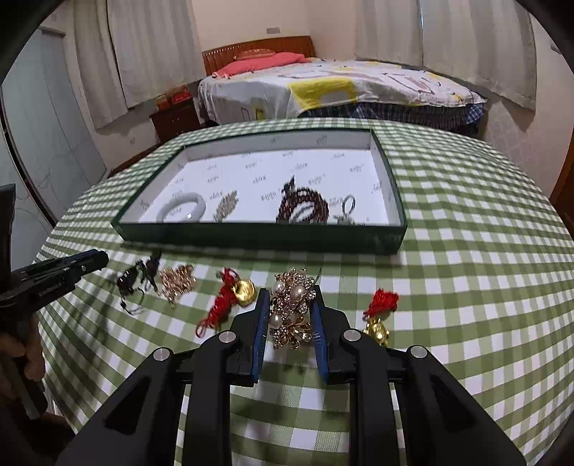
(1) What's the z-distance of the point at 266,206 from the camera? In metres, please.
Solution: 0.235 metres.
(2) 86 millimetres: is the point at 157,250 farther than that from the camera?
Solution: Yes.
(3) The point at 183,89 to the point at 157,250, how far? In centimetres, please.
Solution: 223.0 centimetres.
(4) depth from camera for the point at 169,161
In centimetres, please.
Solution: 31.8 centimetres.
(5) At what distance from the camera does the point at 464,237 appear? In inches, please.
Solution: 6.7 inches.
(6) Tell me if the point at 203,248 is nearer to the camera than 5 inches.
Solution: No.
